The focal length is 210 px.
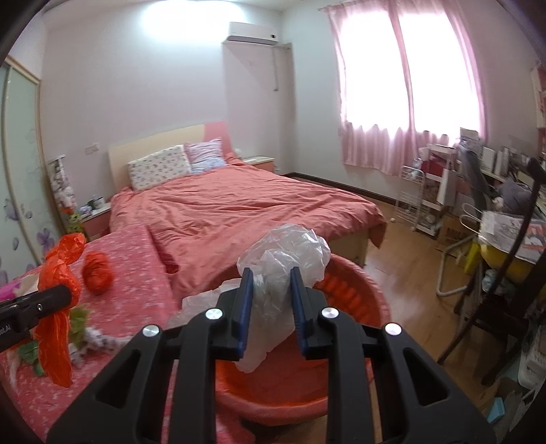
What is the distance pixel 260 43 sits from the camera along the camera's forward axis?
2.219 m

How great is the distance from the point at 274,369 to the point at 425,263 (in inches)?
59.04

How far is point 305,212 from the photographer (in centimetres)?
105.5

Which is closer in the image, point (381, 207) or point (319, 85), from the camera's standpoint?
point (381, 207)

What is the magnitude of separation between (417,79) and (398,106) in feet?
1.314

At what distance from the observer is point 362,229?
1070 mm

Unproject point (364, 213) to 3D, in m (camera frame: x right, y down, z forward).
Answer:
(0.504, -0.053, 1.067)

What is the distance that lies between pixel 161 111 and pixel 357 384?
8.857 ft

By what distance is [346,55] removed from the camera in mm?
1814

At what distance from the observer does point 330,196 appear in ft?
3.969

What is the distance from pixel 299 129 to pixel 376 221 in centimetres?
235.0

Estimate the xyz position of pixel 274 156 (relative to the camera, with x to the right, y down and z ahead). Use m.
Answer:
(0.042, -1.024, 3.133)

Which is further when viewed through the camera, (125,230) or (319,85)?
(319,85)

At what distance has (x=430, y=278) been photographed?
1.110 meters

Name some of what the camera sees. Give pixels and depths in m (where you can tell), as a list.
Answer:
- pink basket [354, 290]: 0.303 m
- cluttered chair [505, 259]
- clear plastic bag [282, 259]

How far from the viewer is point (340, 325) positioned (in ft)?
0.219

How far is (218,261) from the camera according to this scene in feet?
2.436

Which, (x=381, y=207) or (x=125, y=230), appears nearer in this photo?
(x=125, y=230)
